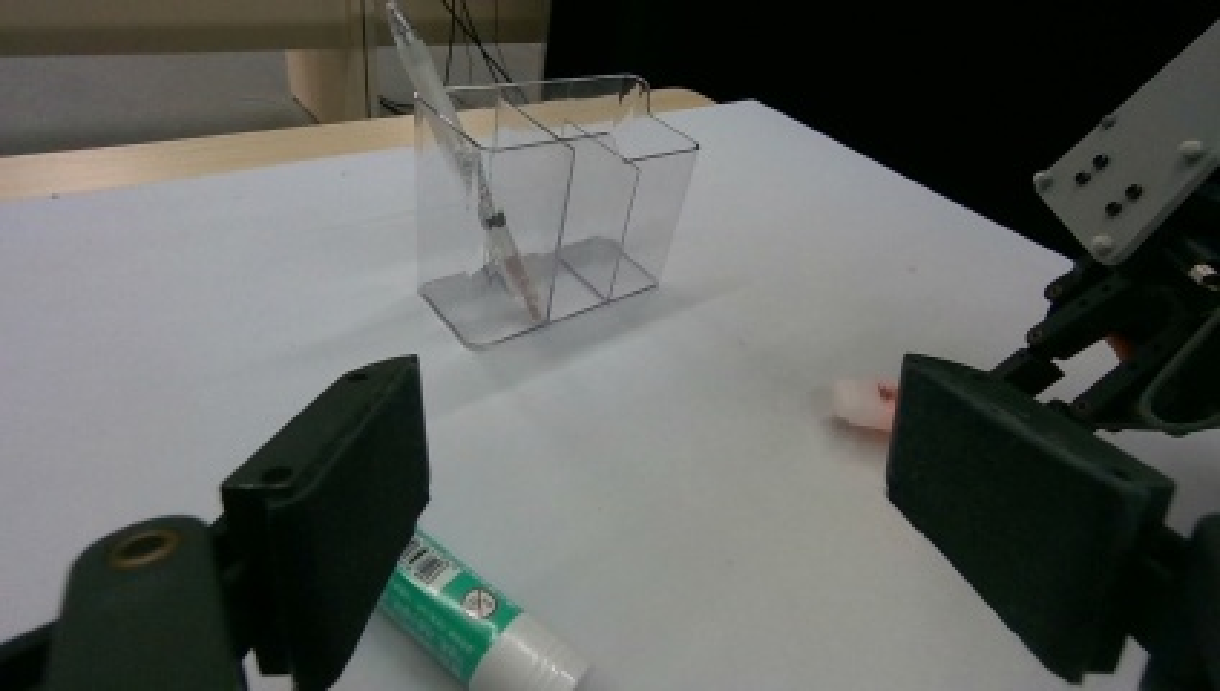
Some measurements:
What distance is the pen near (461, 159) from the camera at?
24.3 cm
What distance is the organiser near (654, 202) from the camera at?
31.2 cm
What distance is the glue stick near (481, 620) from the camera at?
17.4 cm
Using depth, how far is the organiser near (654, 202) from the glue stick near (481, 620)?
21.0 cm
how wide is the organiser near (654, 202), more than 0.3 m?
no
